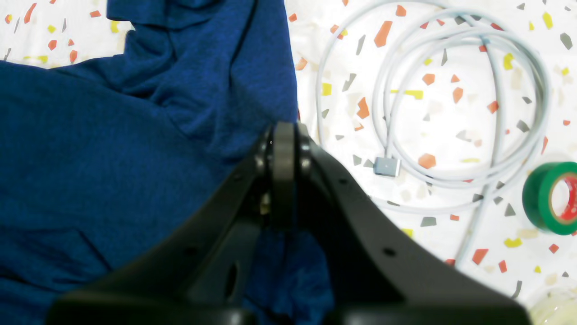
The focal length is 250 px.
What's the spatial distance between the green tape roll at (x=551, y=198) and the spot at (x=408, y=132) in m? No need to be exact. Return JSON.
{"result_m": 0.12}

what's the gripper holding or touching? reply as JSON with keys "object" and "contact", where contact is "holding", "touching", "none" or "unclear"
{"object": "dark blue cloth", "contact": "unclear"}

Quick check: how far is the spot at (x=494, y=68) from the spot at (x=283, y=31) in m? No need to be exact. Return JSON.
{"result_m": 0.16}

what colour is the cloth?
The cloth is dark navy blue.

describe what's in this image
A black gripper is over a crumpled dark blue cloth on a terrazzo-patterned surface, with a coiled white cable and a green roll of tape to the right.

